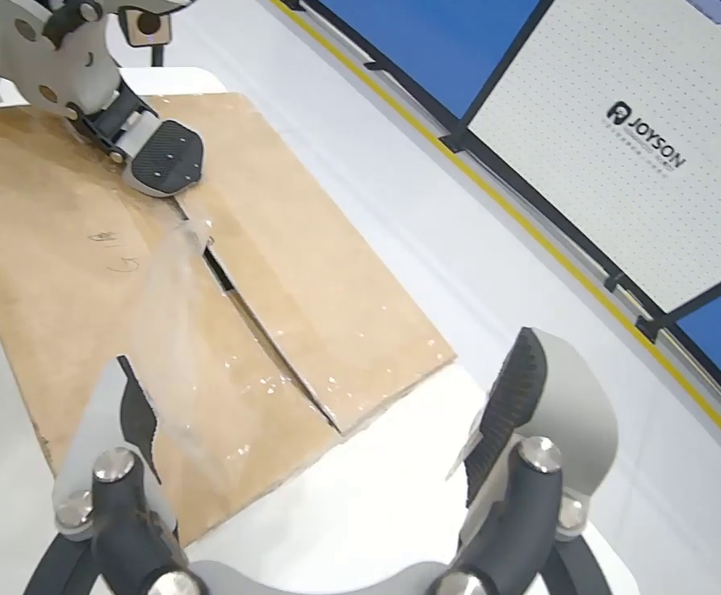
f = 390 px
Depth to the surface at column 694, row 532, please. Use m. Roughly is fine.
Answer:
About 1.4 m
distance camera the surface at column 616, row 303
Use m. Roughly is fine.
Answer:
About 2.1 m
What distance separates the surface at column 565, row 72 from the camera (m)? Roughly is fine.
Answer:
About 1.9 m
